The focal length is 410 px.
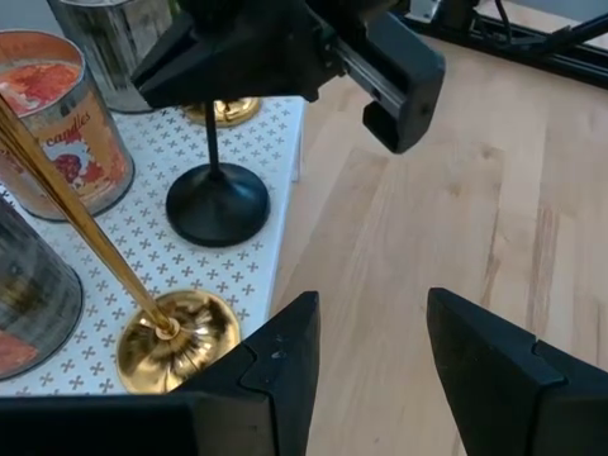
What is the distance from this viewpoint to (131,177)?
0.298m

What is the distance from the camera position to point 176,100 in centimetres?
19.1

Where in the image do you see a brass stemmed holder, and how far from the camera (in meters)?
(177, 336), 0.220 meters

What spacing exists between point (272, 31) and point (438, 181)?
363 millimetres

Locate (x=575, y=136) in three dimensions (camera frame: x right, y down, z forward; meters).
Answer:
(0.381, -0.129, 0.547)

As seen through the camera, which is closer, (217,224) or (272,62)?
(272,62)

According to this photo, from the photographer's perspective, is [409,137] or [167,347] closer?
[409,137]

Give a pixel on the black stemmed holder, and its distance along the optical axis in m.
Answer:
(218,202), 0.265 m

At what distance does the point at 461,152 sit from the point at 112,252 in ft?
1.551

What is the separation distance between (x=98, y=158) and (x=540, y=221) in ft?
1.497

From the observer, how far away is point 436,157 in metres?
0.512

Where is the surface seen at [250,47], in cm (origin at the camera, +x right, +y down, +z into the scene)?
(-2.3, -7.8, 18.0)

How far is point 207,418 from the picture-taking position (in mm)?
37

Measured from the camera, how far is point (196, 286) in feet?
0.852

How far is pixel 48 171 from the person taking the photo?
10.9 cm

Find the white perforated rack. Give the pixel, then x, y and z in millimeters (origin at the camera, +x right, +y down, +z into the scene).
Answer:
(266, 143), at (-29, -66, 325)

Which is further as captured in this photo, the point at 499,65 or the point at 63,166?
the point at 499,65

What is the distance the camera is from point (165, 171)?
0.307 m

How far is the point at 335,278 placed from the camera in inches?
16.42

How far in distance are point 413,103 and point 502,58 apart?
0.593 metres
